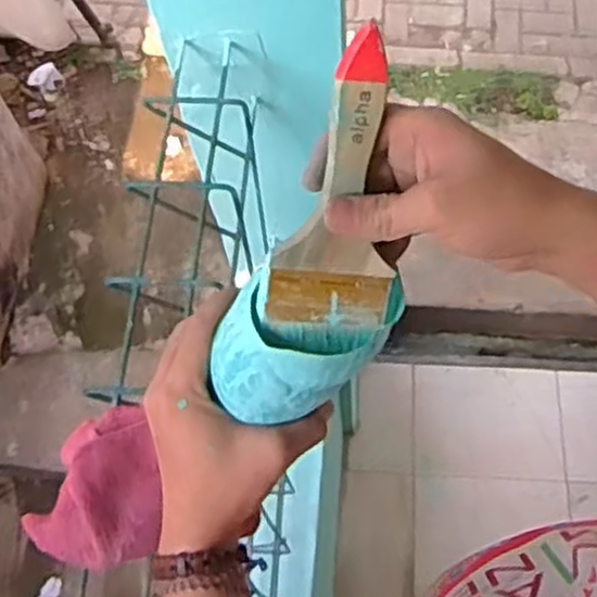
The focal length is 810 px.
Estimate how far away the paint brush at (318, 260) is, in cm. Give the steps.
Edges: (366, 23), (322, 338)
True size across the line of sight ≈ 15.6 cm
Size in the image = sqrt((366 - 322)^2 + (338 - 23)^2) = 318 px
Distance from the camera = focal length * true size / size in the image = 810 * 15.6 / 318 = 39.7 cm
